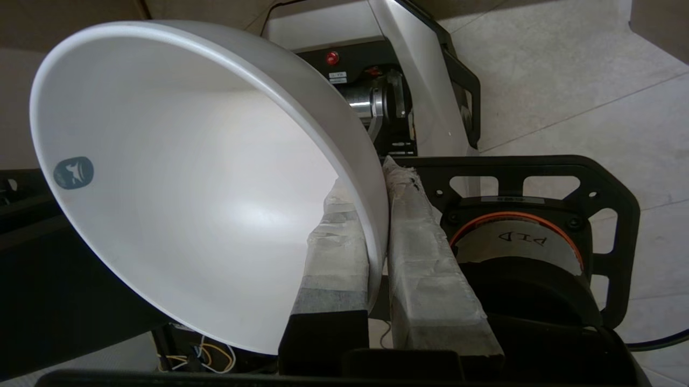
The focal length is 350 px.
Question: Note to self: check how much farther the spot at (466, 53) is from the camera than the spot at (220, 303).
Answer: Roughly 69.5 centimetres

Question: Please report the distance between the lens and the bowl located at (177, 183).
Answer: Roughly 18.7 centimetres

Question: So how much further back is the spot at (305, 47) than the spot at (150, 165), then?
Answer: Roughly 60.1 centimetres

